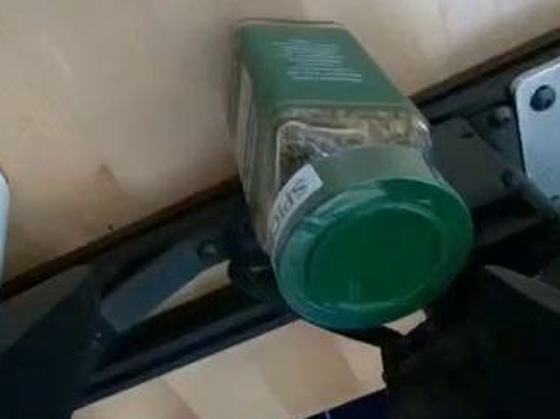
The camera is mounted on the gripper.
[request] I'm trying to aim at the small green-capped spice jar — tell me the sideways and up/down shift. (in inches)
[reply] 0.6 inches to the right; 0.4 inches up.
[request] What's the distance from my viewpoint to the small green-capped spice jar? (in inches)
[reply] 4.6 inches.
